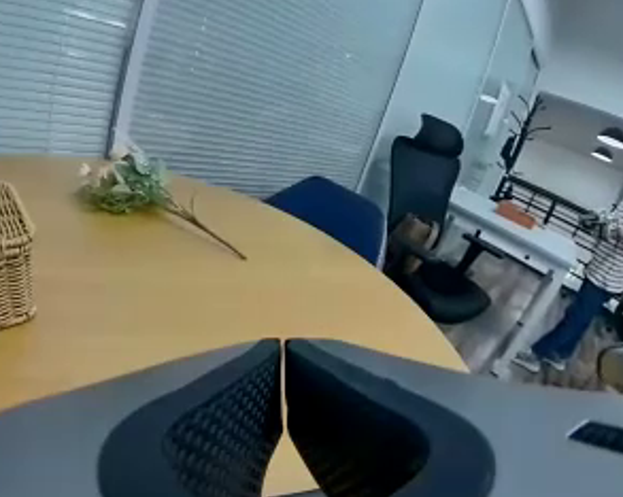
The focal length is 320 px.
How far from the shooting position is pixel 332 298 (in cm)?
51.7

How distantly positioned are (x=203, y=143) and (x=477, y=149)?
2.462m

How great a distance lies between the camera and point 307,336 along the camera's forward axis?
0.416 metres

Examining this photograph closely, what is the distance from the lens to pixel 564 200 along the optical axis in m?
3.584

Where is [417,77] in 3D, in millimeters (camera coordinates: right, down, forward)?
(530, -801, 1368)

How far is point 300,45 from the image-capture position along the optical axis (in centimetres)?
85.9

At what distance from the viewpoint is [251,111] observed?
0.883 m

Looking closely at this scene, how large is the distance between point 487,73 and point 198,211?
2.306m

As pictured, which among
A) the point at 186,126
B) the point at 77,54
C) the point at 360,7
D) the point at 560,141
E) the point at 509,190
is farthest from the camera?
the point at 560,141

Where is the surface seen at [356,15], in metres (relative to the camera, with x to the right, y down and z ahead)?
(0.175, -0.799, 0.929)

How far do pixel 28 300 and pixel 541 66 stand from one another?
4.588 m

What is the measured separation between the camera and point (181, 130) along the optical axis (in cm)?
76.7

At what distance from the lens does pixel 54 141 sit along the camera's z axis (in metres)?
0.558

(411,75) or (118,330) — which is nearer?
(118,330)

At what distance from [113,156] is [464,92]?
2065 millimetres

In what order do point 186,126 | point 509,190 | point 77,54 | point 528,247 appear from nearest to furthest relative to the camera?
point 77,54
point 186,126
point 528,247
point 509,190

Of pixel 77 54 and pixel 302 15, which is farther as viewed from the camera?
pixel 302 15

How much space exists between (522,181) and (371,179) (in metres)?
3.379

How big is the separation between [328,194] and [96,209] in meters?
0.626

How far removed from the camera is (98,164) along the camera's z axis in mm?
621

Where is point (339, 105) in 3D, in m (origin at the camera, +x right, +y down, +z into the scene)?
(0.112, -0.531, 1.115)

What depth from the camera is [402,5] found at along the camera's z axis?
41.16 inches

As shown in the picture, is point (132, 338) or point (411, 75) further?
point (411, 75)
